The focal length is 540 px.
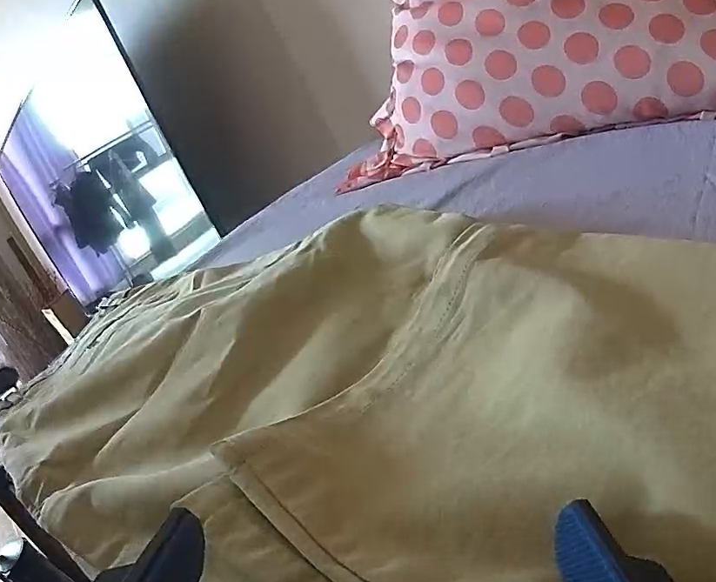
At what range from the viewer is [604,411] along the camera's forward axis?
13.8cm

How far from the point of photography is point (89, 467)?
0.794ft

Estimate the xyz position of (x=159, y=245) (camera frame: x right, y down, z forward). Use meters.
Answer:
(-0.432, -0.108, 1.116)

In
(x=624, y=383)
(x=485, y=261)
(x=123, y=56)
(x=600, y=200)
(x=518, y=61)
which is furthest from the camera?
(x=123, y=56)

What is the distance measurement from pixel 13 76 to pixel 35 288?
162.1 centimetres

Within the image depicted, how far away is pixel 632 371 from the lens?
14.7 centimetres

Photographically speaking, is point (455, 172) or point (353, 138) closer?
point (455, 172)

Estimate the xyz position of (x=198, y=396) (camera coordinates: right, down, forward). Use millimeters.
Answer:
(-78, 49, 249)

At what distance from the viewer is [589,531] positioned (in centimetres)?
9.1

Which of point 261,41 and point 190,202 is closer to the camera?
point 261,41

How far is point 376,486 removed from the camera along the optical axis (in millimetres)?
150

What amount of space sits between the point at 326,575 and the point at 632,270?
157mm

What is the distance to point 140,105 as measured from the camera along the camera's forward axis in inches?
33.24

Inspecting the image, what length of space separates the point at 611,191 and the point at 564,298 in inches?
5.45

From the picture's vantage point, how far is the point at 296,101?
857mm

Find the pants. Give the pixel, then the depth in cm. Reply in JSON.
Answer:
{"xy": [557, 396], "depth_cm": 15.2}

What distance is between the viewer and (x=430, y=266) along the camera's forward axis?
0.258 m

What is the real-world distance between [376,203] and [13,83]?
1851 mm
